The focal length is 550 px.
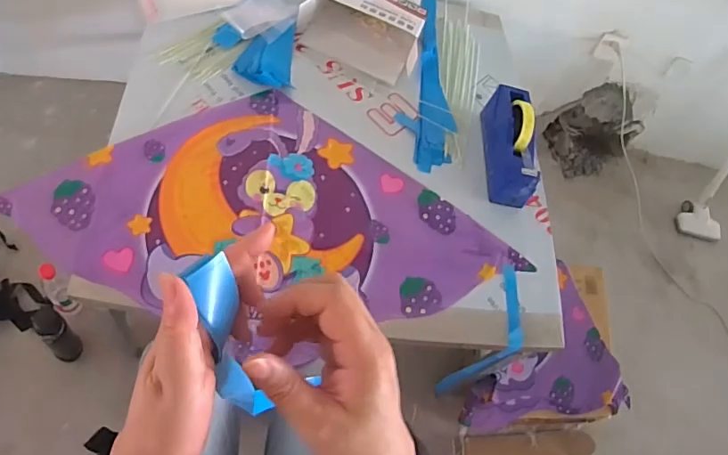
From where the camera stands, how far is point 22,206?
731mm

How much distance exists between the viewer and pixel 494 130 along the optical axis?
3.088ft

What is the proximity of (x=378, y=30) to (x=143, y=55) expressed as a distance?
1.548 ft

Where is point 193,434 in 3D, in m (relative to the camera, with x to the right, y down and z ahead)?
(-0.085, 0.111, 0.266)

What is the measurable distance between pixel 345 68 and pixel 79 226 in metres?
0.56

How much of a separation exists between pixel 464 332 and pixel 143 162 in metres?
0.57

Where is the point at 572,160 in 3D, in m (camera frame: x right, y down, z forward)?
(0.661, -0.192, 1.620)

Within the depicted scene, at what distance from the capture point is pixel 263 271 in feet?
2.55

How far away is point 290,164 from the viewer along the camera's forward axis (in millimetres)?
874

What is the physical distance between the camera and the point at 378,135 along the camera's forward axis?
946 mm

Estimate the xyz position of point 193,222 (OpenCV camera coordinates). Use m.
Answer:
(-0.250, -0.007, 0.779)

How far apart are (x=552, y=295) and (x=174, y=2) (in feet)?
2.91

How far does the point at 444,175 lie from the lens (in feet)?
3.07

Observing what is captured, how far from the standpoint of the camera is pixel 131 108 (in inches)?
33.42

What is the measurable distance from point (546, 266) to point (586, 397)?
0.46m

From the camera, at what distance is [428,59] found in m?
1.04

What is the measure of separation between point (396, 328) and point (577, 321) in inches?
25.26

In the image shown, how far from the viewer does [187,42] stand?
0.93 meters
